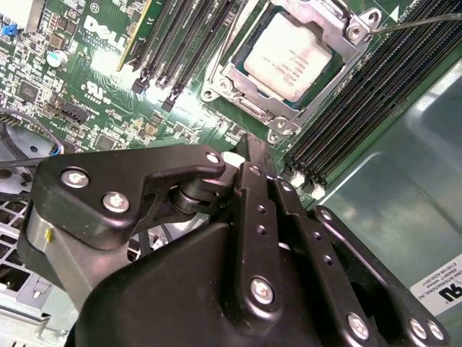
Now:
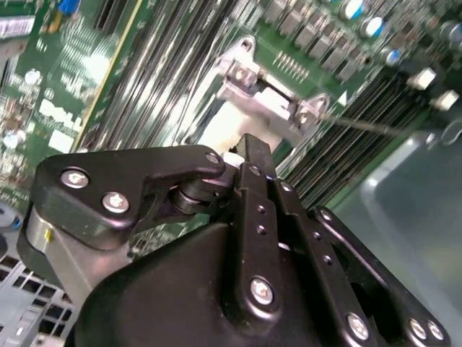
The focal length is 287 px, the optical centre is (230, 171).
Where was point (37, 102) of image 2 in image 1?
[81, 17]
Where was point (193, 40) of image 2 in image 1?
out of view
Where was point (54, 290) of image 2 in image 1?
hidden
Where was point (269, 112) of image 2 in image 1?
[321, 25]
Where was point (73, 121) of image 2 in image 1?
[116, 41]
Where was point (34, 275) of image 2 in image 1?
hidden
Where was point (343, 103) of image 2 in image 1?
[395, 19]
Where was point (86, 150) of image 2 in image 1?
[132, 67]
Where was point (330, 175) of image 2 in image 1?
[376, 102]
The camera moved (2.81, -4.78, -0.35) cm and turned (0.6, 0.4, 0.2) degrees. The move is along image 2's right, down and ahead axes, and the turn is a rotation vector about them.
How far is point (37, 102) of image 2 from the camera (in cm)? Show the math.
Same point in image 1: (81, 17)
Lens distortion: small
With the camera's turn undone = (81, 17) rotated by (-0.6, -0.4, -0.2) degrees = (79, 21)
Disparity in y = 21 − 102 = -81 px
Pixels from centre = 21 − 171 = -150 px
Depth = (focal length × move down − pixels from centre × move ahead) ÷ disparity = (287 × (-4.78) − (-150) × (-0.35)) ÷ (-81) = (-1371.86 − 52.5) ÷ (-81) = -1424.36 ÷ (-81) = 17.6 cm
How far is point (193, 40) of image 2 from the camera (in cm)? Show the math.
Same point in image 1: out of view, so can't triangulate
Depth ≈ 15.5 cm
